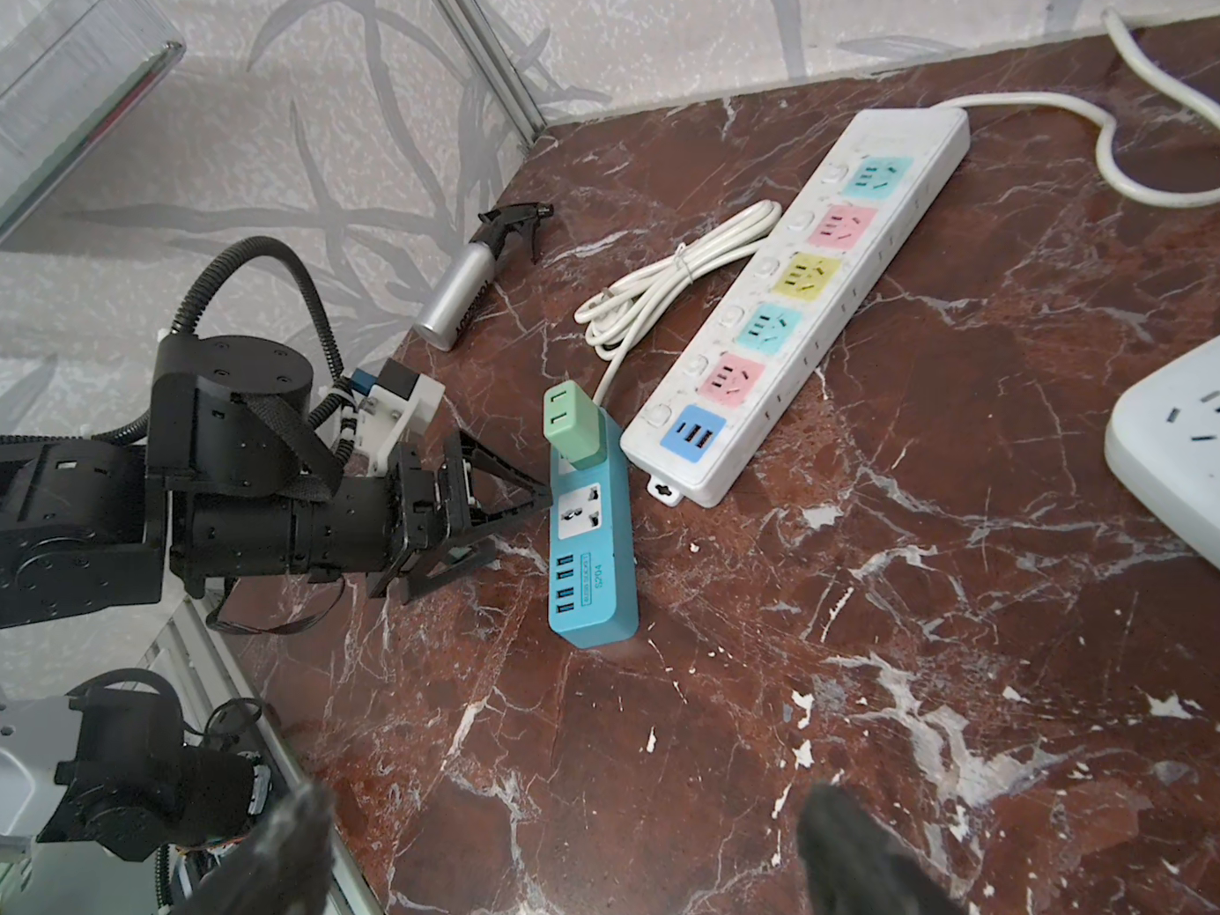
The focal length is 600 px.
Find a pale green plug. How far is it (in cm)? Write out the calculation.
Pixel: (571, 412)
Endpoints: (568, 381), (578, 468)
Span in the image = √((578 − 568)² + (468 − 381)²) = 88 px
Physical span ≈ 5.7 cm
Depth = focal length × physical span ÷ span in the image = 600 × 5.7 ÷ 88 = 38.9 cm
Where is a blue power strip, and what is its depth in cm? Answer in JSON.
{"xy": [594, 588], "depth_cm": 37.8}
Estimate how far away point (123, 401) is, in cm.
64.4
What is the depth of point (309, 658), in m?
0.550
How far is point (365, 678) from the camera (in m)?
0.498
